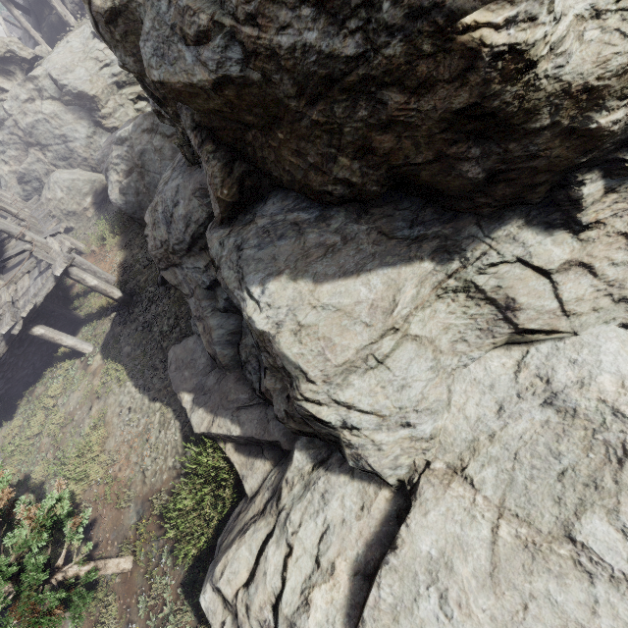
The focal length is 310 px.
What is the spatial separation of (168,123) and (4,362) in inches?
449

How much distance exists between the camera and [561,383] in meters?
3.33

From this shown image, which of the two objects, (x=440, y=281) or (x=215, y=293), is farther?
(x=215, y=293)

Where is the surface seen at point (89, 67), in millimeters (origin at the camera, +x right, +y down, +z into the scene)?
(-11704, -12882, 16391)

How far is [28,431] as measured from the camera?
10.5 metres

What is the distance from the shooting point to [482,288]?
3.74m

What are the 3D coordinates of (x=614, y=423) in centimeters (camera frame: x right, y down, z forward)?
(285, 104, 298)

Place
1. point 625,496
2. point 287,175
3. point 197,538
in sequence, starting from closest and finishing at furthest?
point 625,496, point 287,175, point 197,538

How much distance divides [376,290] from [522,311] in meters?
1.66

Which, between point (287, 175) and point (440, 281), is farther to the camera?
point (287, 175)

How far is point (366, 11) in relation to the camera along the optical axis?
2285 millimetres

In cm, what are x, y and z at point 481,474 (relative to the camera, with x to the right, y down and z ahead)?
(180, 172, 337)

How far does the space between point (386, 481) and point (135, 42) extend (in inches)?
237

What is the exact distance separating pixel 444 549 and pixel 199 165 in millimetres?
7110

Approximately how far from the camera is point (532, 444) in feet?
10.7

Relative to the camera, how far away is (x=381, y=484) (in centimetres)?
388

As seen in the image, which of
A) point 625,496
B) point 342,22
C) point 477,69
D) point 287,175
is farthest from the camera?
point 287,175

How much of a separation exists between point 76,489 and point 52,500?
4.25 m

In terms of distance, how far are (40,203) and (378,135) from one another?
21.7m

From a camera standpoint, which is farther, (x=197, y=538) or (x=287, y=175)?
(x=197, y=538)

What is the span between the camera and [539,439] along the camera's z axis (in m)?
3.26

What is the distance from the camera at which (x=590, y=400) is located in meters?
3.14

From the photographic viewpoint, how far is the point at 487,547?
9.91 ft
